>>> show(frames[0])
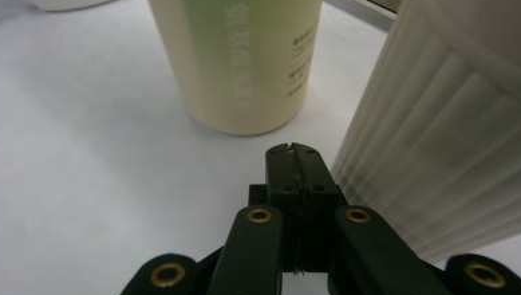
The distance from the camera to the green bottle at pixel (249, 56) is 11.9 cm.
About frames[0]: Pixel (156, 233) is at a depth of 14.2 cm.
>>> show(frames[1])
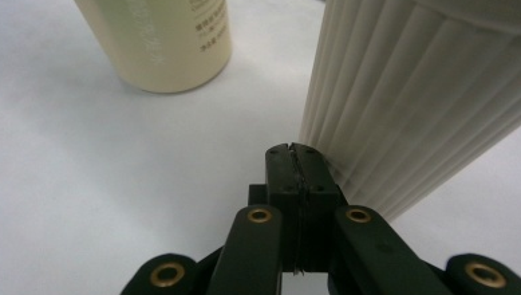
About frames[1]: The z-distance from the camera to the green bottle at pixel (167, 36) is 14.5 cm.
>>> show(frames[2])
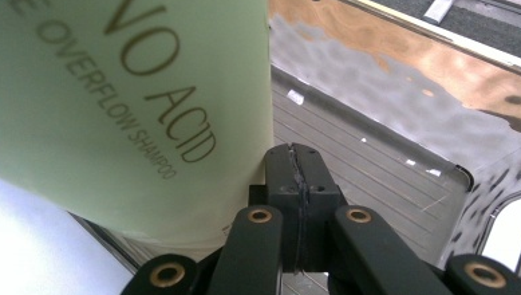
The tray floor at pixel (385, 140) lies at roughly 19.1 cm from the camera.
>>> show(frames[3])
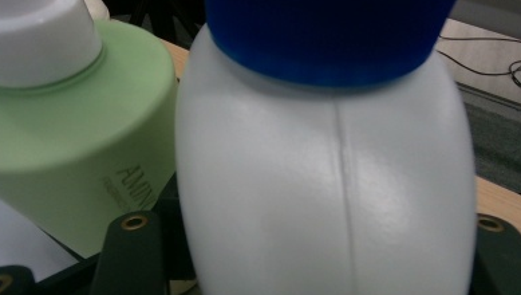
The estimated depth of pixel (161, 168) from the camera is 11.3 cm.
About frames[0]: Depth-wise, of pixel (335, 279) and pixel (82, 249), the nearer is pixel (335, 279).
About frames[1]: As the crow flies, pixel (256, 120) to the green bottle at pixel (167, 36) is 6.4 cm.
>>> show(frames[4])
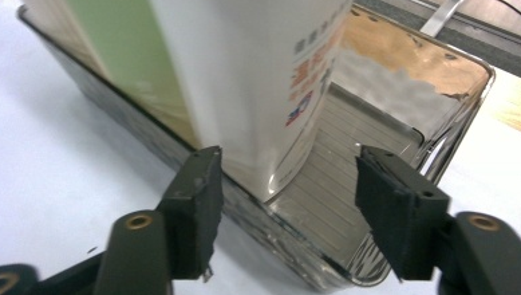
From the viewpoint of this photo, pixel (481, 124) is 23.8 cm away.
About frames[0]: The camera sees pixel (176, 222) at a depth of 14.4 cm.
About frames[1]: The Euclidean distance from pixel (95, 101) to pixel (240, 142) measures 9.5 cm.
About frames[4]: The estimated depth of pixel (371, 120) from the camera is 23.8 cm.
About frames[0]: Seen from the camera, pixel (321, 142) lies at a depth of 16.8 cm.
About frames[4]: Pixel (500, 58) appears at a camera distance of 117.0 cm.
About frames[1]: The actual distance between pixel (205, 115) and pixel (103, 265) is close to 9.2 cm.
